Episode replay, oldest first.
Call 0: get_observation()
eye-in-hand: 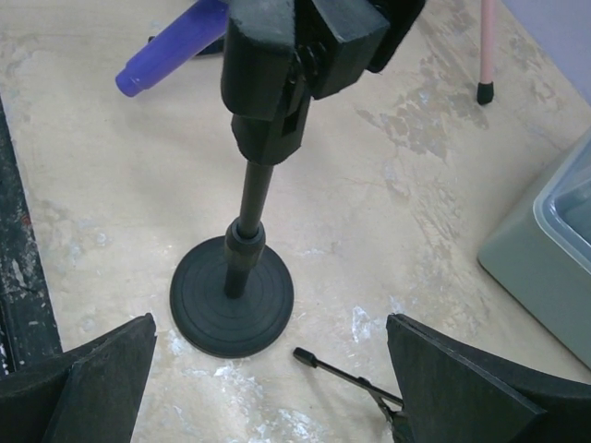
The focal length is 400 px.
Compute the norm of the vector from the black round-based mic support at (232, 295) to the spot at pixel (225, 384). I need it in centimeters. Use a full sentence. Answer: The direct distance between the black round-based mic support at (232, 295) and the spot at pixel (225, 384) works out to 7.3 centimetres.
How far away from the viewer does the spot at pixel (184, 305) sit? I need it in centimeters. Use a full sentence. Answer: Looking through the camera, the spot at pixel (184, 305) is about 33.8 centimetres away.
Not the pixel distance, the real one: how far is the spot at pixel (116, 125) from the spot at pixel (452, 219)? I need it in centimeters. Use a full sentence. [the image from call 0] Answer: The vector from the spot at pixel (116, 125) to the spot at pixel (452, 219) has a length of 37.2 centimetres.
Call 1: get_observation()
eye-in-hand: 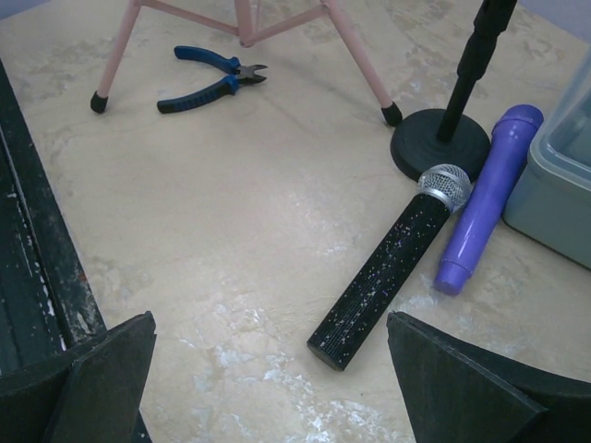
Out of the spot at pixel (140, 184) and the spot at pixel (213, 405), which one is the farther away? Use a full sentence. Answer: Depth comparison of the spot at pixel (140, 184) and the spot at pixel (213, 405): the farther is the spot at pixel (140, 184).
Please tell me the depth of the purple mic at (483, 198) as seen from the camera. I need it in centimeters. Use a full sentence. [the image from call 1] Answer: The purple mic at (483, 198) appears at a camera distance of 38.7 centimetres.
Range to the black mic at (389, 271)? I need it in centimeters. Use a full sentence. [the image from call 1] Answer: The range from the camera to the black mic at (389, 271) is 36.0 centimetres.
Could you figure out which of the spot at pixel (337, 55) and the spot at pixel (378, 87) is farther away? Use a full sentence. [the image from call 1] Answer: Out of the spot at pixel (337, 55) and the spot at pixel (378, 87), the one further from the camera is the spot at pixel (337, 55).
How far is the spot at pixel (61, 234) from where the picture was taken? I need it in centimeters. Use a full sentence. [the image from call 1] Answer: By my estimate, the spot at pixel (61, 234) is 43.7 centimetres from the camera.
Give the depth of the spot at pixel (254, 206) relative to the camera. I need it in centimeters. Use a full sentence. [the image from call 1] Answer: From where the picture was taken, the spot at pixel (254, 206) is about 44.4 centimetres away.
